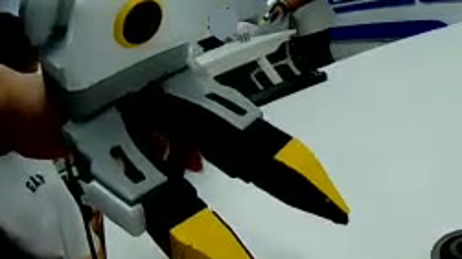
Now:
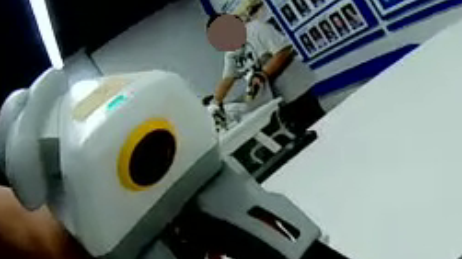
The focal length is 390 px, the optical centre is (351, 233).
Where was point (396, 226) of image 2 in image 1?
[390, 185]
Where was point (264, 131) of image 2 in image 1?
[268, 57]
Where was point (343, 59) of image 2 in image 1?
[367, 13]
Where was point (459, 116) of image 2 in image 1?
out of view
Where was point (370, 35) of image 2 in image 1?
out of view
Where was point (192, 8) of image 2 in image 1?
out of view
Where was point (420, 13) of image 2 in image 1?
out of view
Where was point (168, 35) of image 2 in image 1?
out of view
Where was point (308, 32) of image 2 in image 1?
out of view
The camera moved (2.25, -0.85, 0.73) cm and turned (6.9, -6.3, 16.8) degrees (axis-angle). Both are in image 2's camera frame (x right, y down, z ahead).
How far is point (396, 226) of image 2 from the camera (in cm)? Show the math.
Same point in image 1: (390, 185)
Lens distortion: small
With the camera's turn undone = (390, 185) rotated by (-6.9, 6.3, -16.8) degrees = (424, 216)
Disparity in x = 424 − 396 = 28 px
Pixels from centre = 424 − 351 = 73 px
Depth = (focal length × move right − pixels from centre × move ahead) / disparity = (390 × 2.25 − 73 × 0.73) / 28 = (877.5 − 53.29) / 28 = 824.21 / 28 = 29.4 cm
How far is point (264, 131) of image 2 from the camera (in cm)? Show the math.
Same point in image 1: (268, 57)
Lens distortion: too large to triangulate
Estimated depth ≈ 216.7 cm
